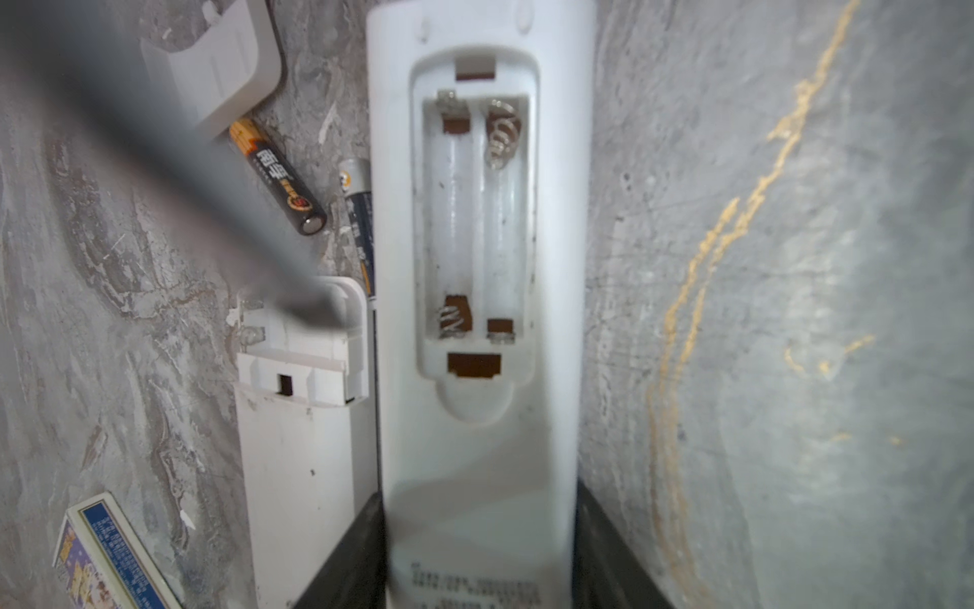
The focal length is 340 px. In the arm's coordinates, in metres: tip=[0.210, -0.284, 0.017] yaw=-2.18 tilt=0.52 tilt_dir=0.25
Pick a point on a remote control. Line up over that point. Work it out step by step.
Remote control: pixel (477, 263)
Where the gripper would land: (473, 512)
Gap right in the image ≈ 0.005 m
Gap up in the image ≈ 0.063 m
Image right, in the arm's axes = (cos(yaw), sin(yaw)) = (cos(-2.18), sin(-2.18)) = (-0.572, -0.820)
Image up, in the arm's axes = (-sin(yaw), cos(yaw)) = (0.820, -0.572)
Move = gap right * image right + gap up * image up = 0.005 * (-0.572, -0.820) + 0.063 * (0.820, -0.572) = (0.049, -0.040) m
Goal = tip + move = (0.210, -0.284) + (0.049, -0.040) = (0.259, -0.324) m
Length of the move = sqrt(0.049^2 + (-0.040)^2) = 0.063 m
Already lined up (within 0.02 m)? 0.063 >= 0.02, so no
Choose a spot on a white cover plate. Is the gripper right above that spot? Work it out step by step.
White cover plate: pixel (221, 58)
Where the gripper would land: (473, 512)
Gap right in the image ≈ -0.101 m
Gap up in the image ≈ 0.132 m
Image right, in the arm's axes = (cos(yaw), sin(yaw)) = (cos(-2.18), sin(-2.18)) = (-0.572, -0.820)
Image up, in the arm's axes = (-sin(yaw), cos(yaw)) = (0.820, -0.572)
Move = gap right * image right + gap up * image up = -0.101 * (-0.572, -0.820) + 0.132 * (0.820, -0.572) = (0.166, 0.007) m
Goal = tip + move = (0.210, -0.284) + (0.166, 0.007) = (0.376, -0.277) m
Length of the move = sqrt(0.166^2 + 0.007^2) = 0.166 m
Lined up (within 0.02 m)? 0.166 >= 0.02, so no
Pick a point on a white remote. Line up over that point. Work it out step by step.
White remote: pixel (480, 421)
Where the gripper would land: (473, 512)
Gap right in the image ≈ 0.007 m
Gap up in the image ≈ 0.030 m
Image right, in the arm's axes = (cos(yaw), sin(yaw)) = (cos(-2.18), sin(-2.18)) = (-0.572, -0.820)
Image up, in the arm's axes = (-sin(yaw), cos(yaw)) = (0.820, -0.572)
Move = gap right * image right + gap up * image up = 0.007 * (-0.572, -0.820) + 0.030 * (0.820, -0.572) = (0.021, -0.023) m
Goal = tip + move = (0.210, -0.284) + (0.021, -0.023) = (0.231, -0.307) m
Length of the move = sqrt(0.021^2 + (-0.023)^2) = 0.031 m
Already lined up (within 0.02 m)? 0.031 >= 0.02, so no
